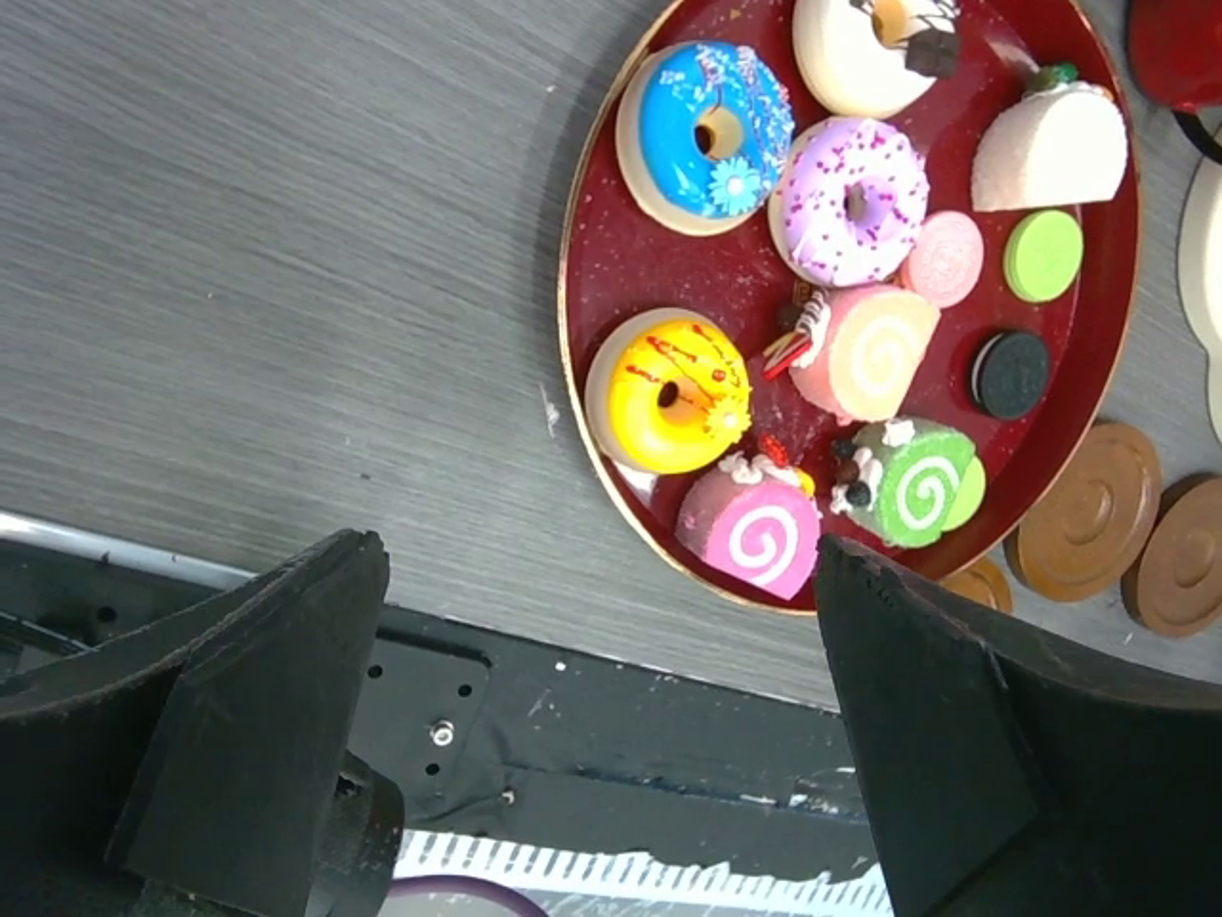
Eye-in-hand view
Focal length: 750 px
Across, is the yellow donut bigger than 4.3 centimeters? (yes/no) -> Yes
The yellow donut — depth? -> 30.7 centimeters
how far away is the red tray from the camera in this shot -> 30.7 centimeters
